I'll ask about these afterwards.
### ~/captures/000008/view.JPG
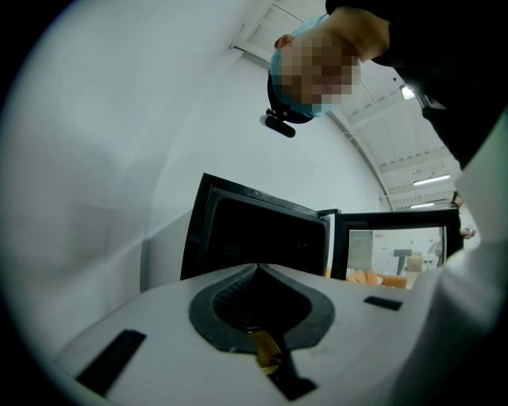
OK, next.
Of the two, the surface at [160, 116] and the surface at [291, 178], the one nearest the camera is the surface at [160, 116].
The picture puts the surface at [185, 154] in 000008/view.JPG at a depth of 47.5 centimeters.
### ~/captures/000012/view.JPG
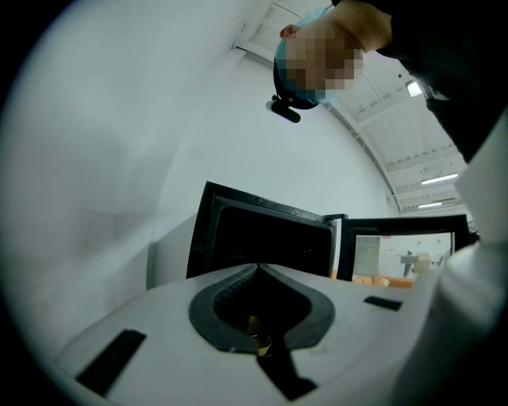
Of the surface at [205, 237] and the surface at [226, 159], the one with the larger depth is the surface at [226, 159].
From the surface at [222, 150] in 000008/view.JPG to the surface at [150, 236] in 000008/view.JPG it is 50.1 centimeters.
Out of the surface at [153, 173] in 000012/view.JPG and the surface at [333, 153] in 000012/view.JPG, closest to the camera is the surface at [153, 173] in 000012/view.JPG.
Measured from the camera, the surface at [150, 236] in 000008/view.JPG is 37.7 centimeters away.
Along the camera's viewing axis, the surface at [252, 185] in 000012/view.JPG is 59.4 centimeters out.
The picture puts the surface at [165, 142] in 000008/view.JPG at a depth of 43.3 centimeters.
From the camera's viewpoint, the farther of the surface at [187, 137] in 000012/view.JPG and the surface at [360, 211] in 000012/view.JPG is the surface at [360, 211] in 000012/view.JPG.
